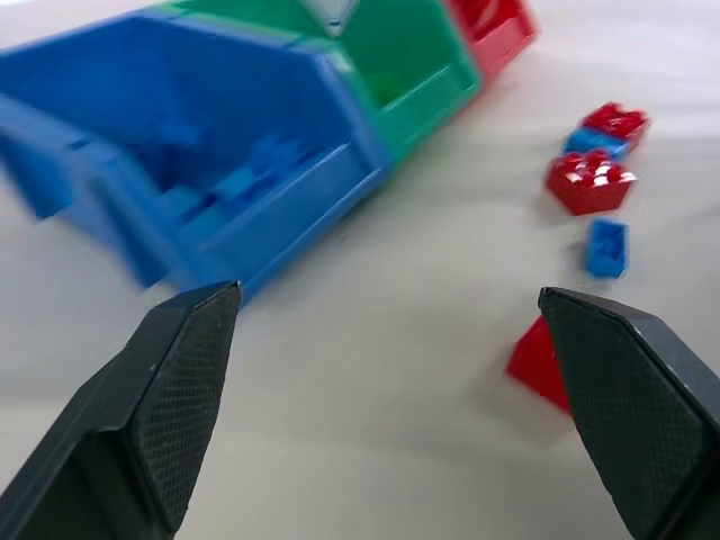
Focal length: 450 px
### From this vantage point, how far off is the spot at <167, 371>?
I'd say 0.064 m.

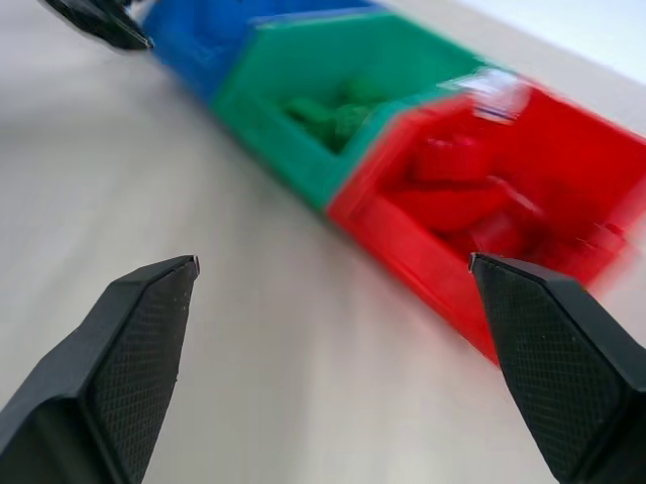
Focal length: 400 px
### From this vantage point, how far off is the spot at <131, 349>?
I'd say 0.066 m.

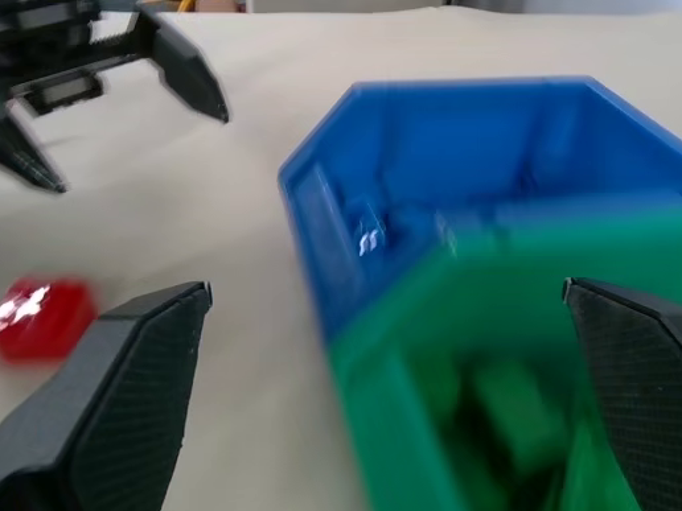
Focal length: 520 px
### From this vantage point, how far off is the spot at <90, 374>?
I'd say 0.066 m.

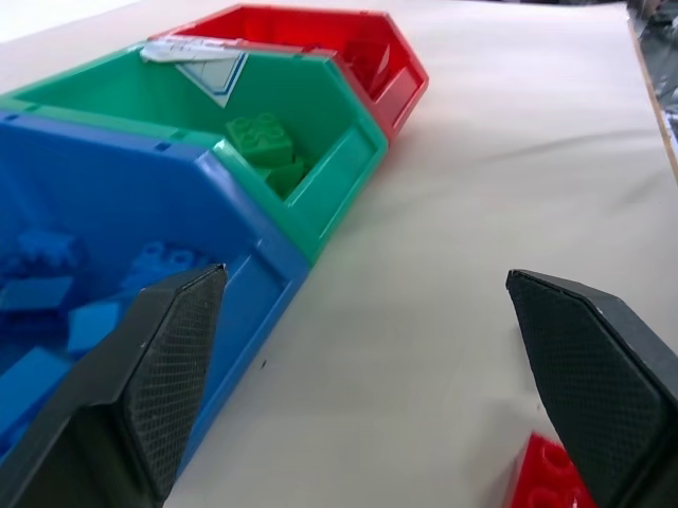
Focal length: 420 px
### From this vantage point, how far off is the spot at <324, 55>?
I'd say 0.242 m.

